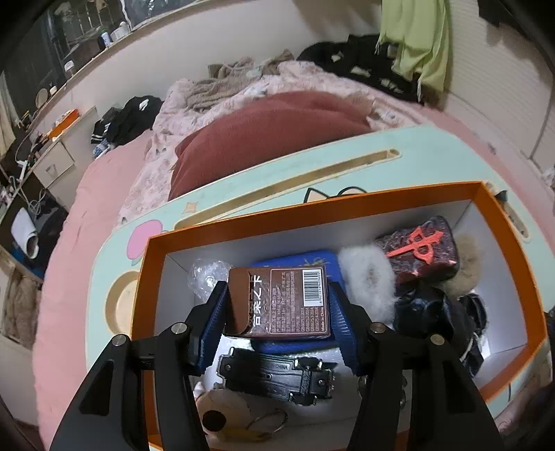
> Can you estimate how far the box at column 312, row 205 is from the brown pack at column 277, row 301? Measure in mm.
My estimate is 53 mm.
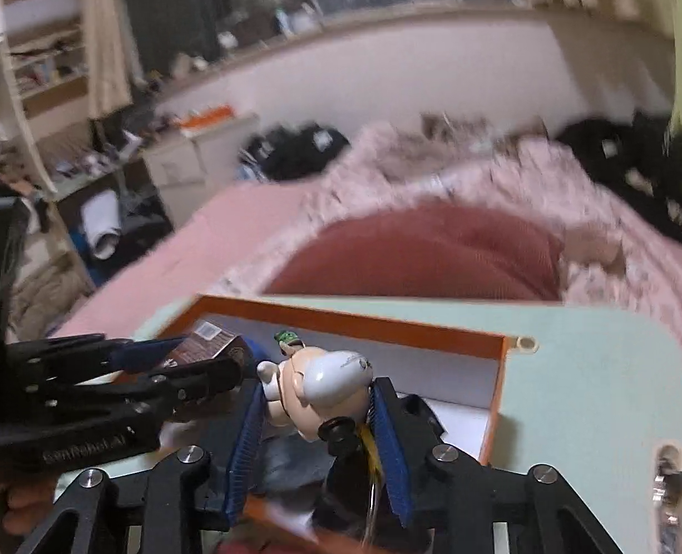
> Can you estimate how far the bench at column 594, row 367 is from pixel column 484, row 184? Measure in mm.
My estimate is 382 mm.
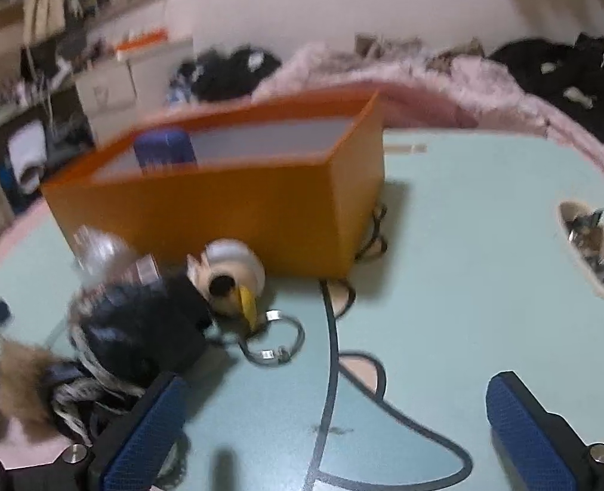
> Can you estimate how far pixel column 228, row 43 is from pixel column 34, row 216? Measure in mm.
My estimate is 1050 mm.
